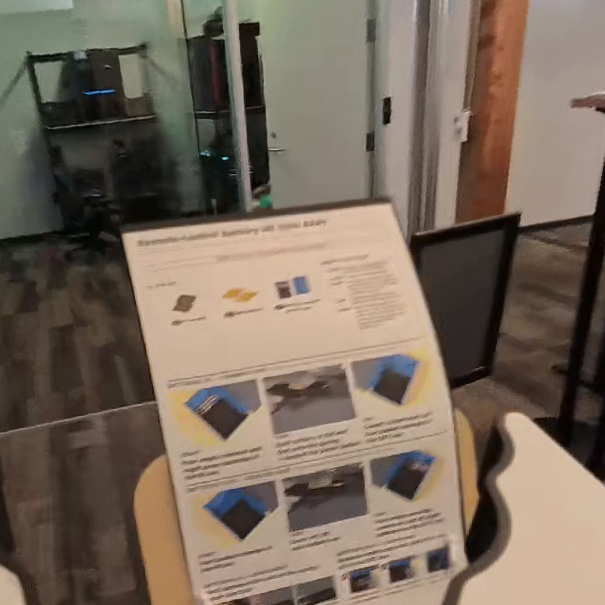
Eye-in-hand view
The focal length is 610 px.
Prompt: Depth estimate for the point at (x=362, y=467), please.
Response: ~57.5 centimetres.

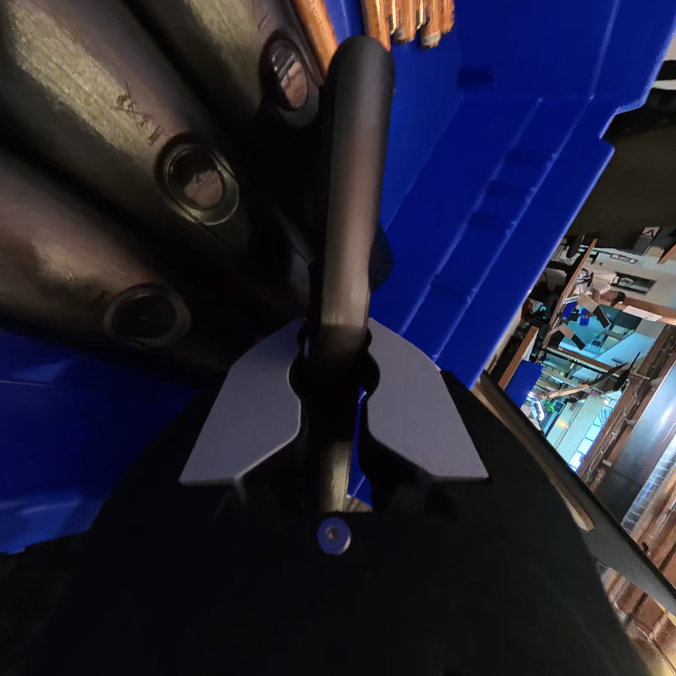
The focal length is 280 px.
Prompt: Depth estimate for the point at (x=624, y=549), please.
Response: ~29.3 centimetres.

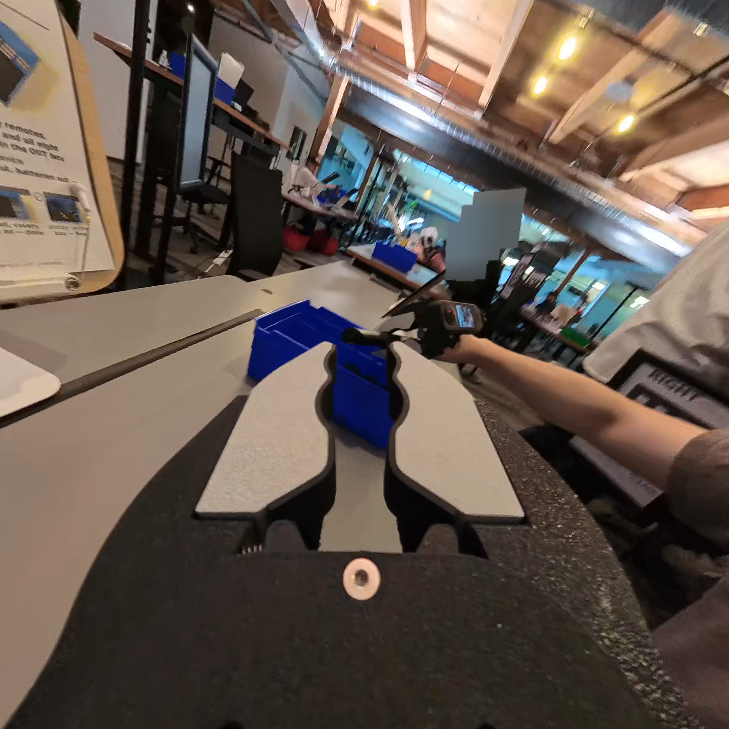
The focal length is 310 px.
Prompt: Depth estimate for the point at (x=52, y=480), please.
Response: ~26.6 centimetres.

